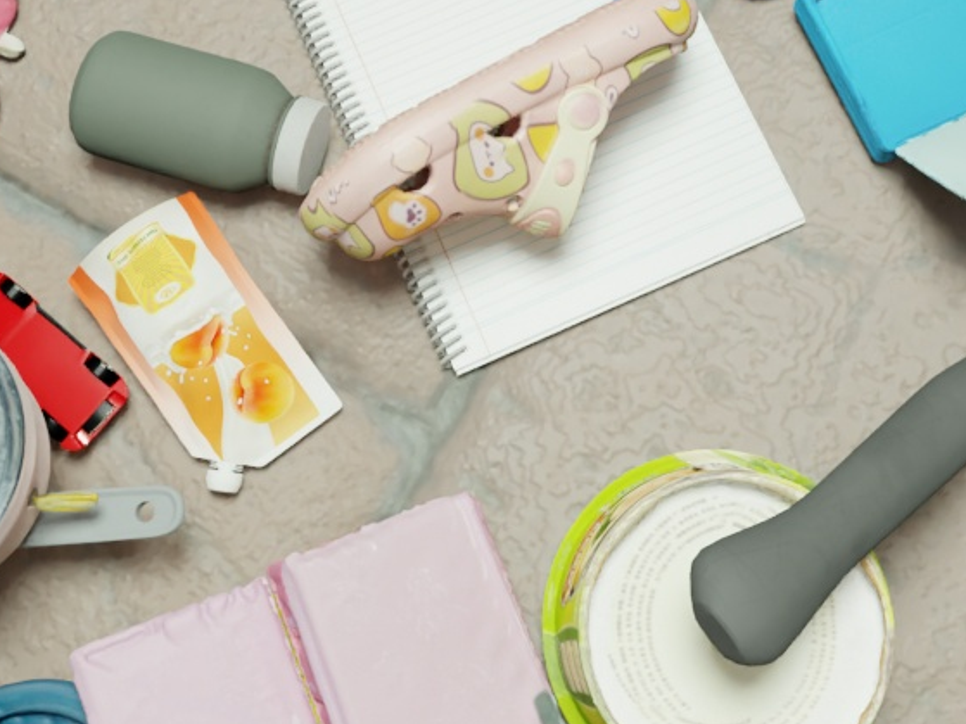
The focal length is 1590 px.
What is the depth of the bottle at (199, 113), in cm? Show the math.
Endpoints: (73, 82), (327, 154)
True span ≈ 12.0 cm
Span in pixels = √((327 - 73)² + (154 - 82)²) = 264 px
Distance from the camera = focal length · true span / span in pixels = 1590 · 12.0 / 264 = 72.3 cm
